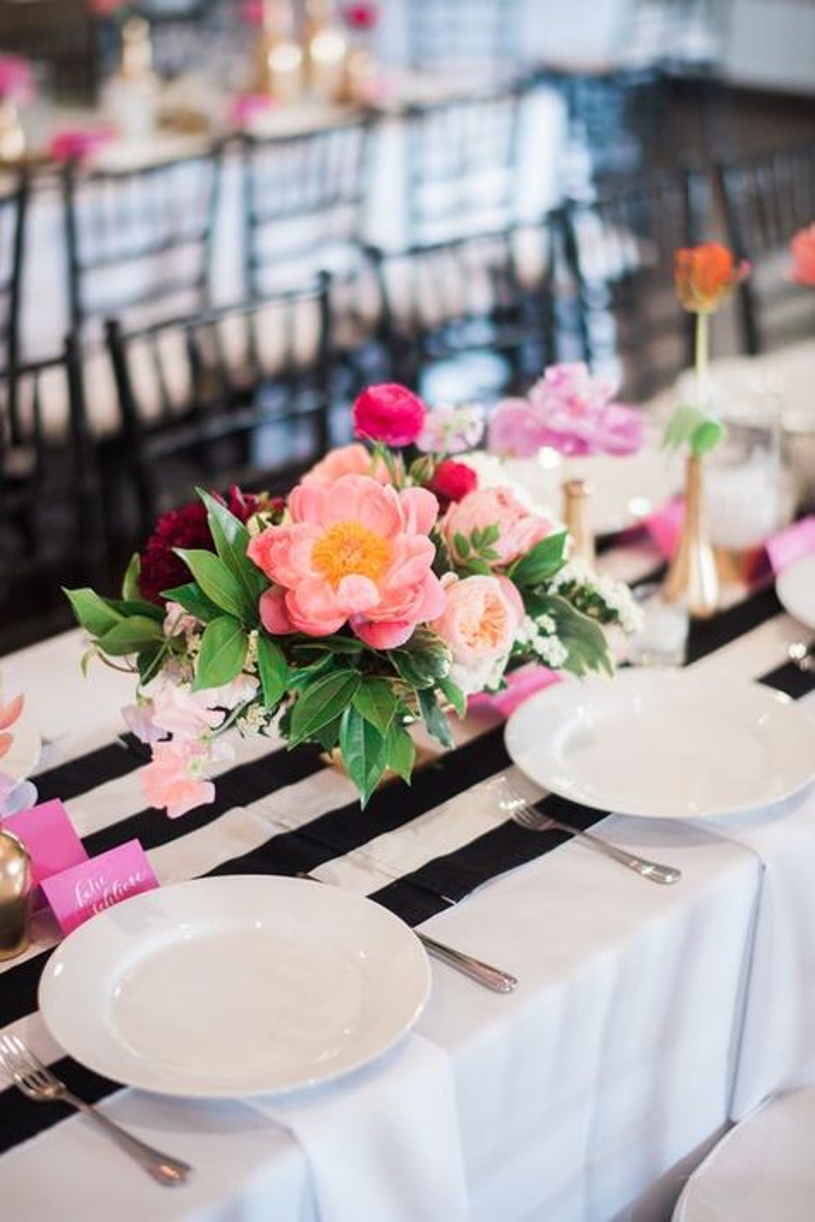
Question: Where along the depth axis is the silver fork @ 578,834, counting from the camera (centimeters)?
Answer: Around 179 centimeters

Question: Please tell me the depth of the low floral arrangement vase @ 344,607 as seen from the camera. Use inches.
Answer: Around 64 inches

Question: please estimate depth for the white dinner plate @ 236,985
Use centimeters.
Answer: Around 162 centimeters

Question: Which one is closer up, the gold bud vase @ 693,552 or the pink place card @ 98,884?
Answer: The pink place card

